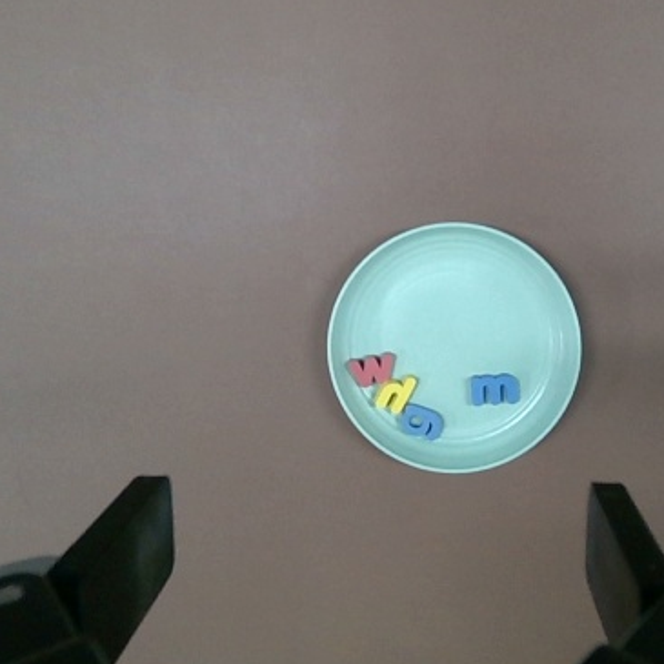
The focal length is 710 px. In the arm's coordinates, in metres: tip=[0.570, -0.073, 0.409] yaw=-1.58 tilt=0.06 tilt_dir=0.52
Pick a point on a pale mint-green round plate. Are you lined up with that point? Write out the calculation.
Pale mint-green round plate: pixel (462, 299)
Where the gripper would land: (430, 309)
Gap right in the picture ≈ 0.027 m
Gap up in the picture ≈ 0.008 m
Picture right, in the arm's axes = (cos(yaw), sin(yaw)) = (cos(-1.58), sin(-1.58)) = (-0.009, -1.000)
Picture up, in the arm's axes = (-sin(yaw), cos(yaw)) = (1.000, -0.009)
Move = gap right * picture right + gap up * picture up = 0.027 * (-0.009, -1.000) + 0.008 * (1.000, -0.009) = (0.008, -0.027) m
New position = tip + move = (0.570, -0.073) + (0.008, -0.027) = (0.578, -0.100) m
Distance to move = sqrt(0.008^2 + (-0.027)^2) = 0.028 m
Lined up (within 0.02 m)? 0.028 >= 0.02, so no
